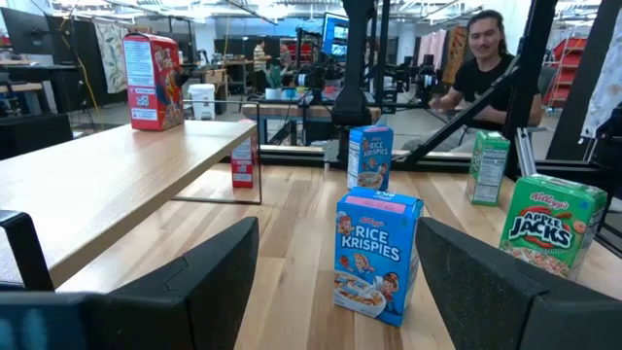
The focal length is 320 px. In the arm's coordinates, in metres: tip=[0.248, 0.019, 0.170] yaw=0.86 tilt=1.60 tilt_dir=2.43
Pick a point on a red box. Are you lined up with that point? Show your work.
Red box: at (150, 50)
Going straight down, the gripper lands: below the picture
Error right in the picture: about -0.223 m
Error up in the picture: about 0.342 m
Picture right, in the arm's axes = (cos(yaw), sin(yaw)) = (cos(0.86), sin(0.86)) = (0.652, 0.758)
Picture up, in the arm's axes = (-sin(yaw), cos(yaw)) = (-0.758, 0.652)
Move = error right * picture right + error up * picture up = -0.223 * (0.652, 0.758) + 0.342 * (-0.758, 0.652) = (-0.405, 0.054) m
Goal = tip + move = (0.248, 0.019) + (-0.405, 0.054) = (-0.157, 0.073) m
Distance to move = sqrt((-0.405)^2 + 0.054^2) = 0.409 m
Lined up (within 0.02 m)? 0.409 >= 0.02, so no
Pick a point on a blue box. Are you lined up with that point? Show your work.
Blue box: at (376, 257)
Going straight down, the gripper lands: below the picture
Error right in the picture: about 0.049 m
Error up in the picture: about 0.158 m
Picture right, in the arm's axes = (cos(yaw), sin(yaw)) = (cos(0.86), sin(0.86)) = (0.652, 0.758)
Picture up, in the arm's axes = (-sin(yaw), cos(yaw)) = (-0.758, 0.652)
Move = error right * picture right + error up * picture up = 0.049 * (0.652, 0.758) + 0.158 * (-0.758, 0.652) = (-0.088, 0.140) m
Goal = tip + move = (0.248, 0.019) + (-0.088, 0.140) = (0.160, 0.159) m
Distance to move = sqrt((-0.088)^2 + 0.140^2) = 0.165 m
Lined up (within 0.02 m)? 0.165 >= 0.02, so no
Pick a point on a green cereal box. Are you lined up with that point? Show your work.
Green cereal box: at (558, 205)
Going straight down, the gripper lands: below the picture
Error right in the picture: about 0.250 m
Error up in the picture: about 0.206 m
Picture right, in the arm's axes = (cos(yaw), sin(yaw)) = (cos(0.86), sin(0.86)) = (0.652, 0.758)
Picture up, in the arm's axes = (-sin(yaw), cos(yaw)) = (-0.758, 0.652)
Move = error right * picture right + error up * picture up = 0.250 * (0.652, 0.758) + 0.206 * (-0.758, 0.652) = (0.007, 0.324) m
Goal = tip + move = (0.248, 0.019) + (0.007, 0.324) = (0.255, 0.343) m
Distance to move = sqrt(0.007^2 + 0.324^2) = 0.324 m
Lined up (within 0.02 m)? 0.324 >= 0.02, so no
